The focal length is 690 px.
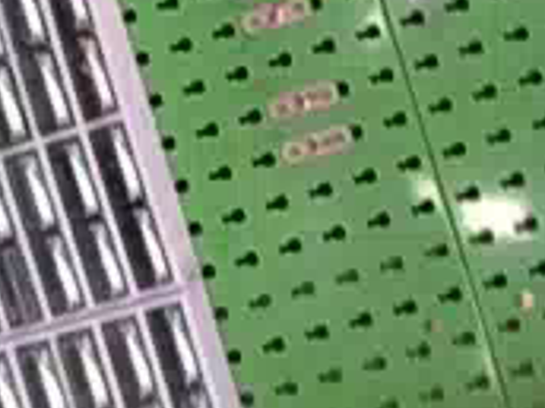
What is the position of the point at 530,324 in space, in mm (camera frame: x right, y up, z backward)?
(273, -128, -778)

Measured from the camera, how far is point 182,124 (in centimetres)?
75.4

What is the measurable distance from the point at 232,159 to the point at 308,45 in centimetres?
15.0

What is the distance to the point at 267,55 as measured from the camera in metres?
0.750

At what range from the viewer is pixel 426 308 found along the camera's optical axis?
0.775 m

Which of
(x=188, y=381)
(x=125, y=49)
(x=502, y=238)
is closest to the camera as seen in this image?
(x=188, y=381)

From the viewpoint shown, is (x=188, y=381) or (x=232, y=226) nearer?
(x=188, y=381)

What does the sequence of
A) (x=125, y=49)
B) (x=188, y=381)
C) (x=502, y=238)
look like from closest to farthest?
(x=188, y=381) < (x=125, y=49) < (x=502, y=238)

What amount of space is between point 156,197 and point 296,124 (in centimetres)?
21.1

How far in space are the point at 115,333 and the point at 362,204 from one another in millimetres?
307

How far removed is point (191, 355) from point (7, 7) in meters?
0.354

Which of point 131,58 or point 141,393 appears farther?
point 131,58

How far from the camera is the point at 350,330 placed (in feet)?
2.541

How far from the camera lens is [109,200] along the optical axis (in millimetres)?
606

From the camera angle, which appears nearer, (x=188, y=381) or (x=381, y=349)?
(x=188, y=381)

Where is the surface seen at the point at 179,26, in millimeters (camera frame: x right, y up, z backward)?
(-105, 198, -746)

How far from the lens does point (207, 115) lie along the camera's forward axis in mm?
754

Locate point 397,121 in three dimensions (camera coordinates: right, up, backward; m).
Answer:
(0.133, 0.091, -0.760)

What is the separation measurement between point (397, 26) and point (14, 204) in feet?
1.454

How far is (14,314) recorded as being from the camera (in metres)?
0.612

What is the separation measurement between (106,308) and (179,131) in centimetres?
23.1

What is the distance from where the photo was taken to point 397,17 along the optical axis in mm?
751

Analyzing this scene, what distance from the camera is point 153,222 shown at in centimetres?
60.5
